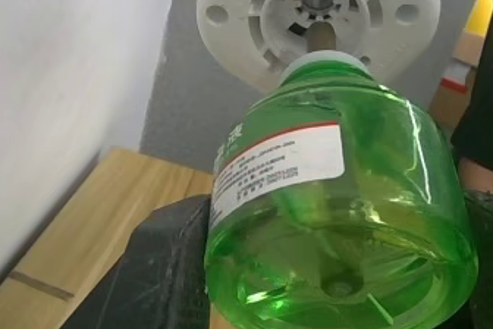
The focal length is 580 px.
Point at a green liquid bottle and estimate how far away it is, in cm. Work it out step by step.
Location: (339, 241)
Edges: (213, 200), (462, 200)
Apparent size = 462 − 213 = 249 px
Actual size ≈ 3.7 cm
Depth = focal length × actual size ÷ apparent size = 580 × 3.7 ÷ 249 = 8.6 cm
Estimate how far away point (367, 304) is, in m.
0.092
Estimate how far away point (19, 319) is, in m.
0.364
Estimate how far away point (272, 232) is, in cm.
8.1
